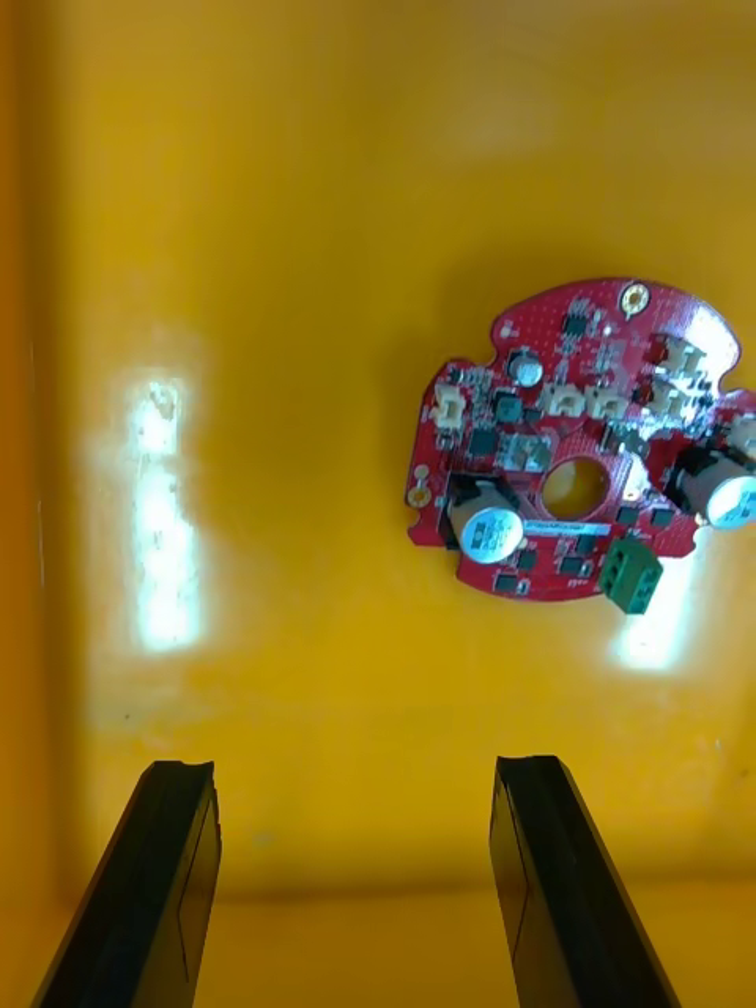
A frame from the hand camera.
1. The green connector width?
The true width of the green connector is 14 millimeters.
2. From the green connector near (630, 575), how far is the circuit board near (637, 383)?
The distance separating the green connector near (630, 575) and the circuit board near (637, 383) is roughly 52 millimeters.
